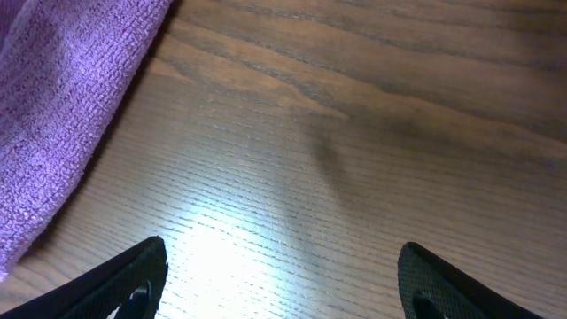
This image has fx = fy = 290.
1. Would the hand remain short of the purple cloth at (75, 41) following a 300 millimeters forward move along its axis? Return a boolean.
False
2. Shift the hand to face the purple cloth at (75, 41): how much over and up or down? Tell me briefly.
Just 135 millimeters to the left and 64 millimeters up.
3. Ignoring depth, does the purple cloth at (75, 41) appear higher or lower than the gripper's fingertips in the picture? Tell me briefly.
The purple cloth at (75, 41) is higher in the picture.
